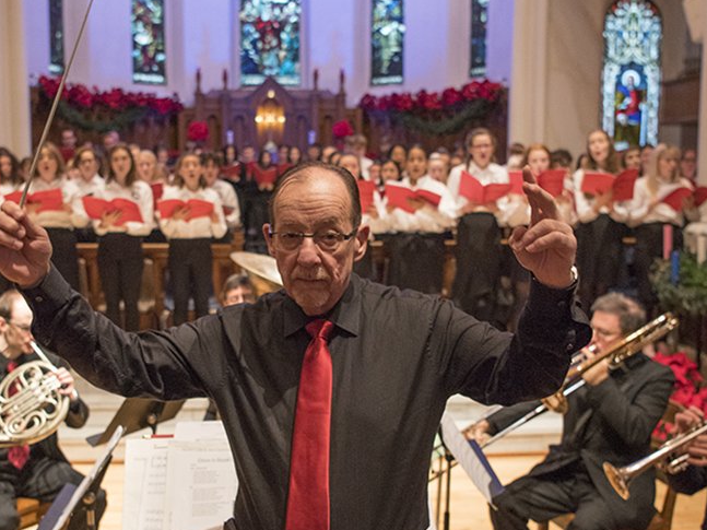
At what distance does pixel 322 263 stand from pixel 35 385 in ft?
7.65

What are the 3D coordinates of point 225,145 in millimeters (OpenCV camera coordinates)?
(-1979, -1839, 14841)

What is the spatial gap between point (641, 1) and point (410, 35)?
3834 mm

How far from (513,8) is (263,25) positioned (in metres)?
4.40

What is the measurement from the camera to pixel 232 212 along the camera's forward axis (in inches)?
313

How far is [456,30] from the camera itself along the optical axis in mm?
15596

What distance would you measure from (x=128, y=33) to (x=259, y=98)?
246 centimetres

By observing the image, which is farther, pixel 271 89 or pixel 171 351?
pixel 271 89

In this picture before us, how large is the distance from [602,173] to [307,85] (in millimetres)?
9640

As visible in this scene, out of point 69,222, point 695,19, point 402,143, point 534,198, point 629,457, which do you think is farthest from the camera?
point 402,143

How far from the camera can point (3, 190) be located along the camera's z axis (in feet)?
24.0

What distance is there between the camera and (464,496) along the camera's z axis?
563 cm

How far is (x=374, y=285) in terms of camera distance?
2.08 m

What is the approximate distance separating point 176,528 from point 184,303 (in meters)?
4.26

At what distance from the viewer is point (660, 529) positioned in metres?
4.04

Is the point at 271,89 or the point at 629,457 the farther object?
the point at 271,89

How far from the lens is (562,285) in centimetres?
174

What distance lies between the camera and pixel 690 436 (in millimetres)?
3301

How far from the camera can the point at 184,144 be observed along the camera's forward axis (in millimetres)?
15005

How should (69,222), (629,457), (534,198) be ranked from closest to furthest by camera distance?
1. (534,198)
2. (629,457)
3. (69,222)

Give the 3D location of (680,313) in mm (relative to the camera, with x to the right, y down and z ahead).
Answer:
(2398, 358, 7278)

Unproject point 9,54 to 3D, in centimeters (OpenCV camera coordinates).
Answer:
(-437, -268, 1205)
